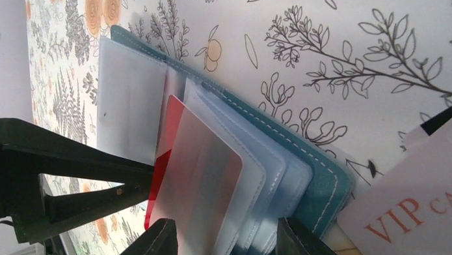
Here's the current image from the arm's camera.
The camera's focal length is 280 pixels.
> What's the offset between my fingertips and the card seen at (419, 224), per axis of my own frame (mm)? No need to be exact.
right 46 mm, up 23 mm, back 19 mm
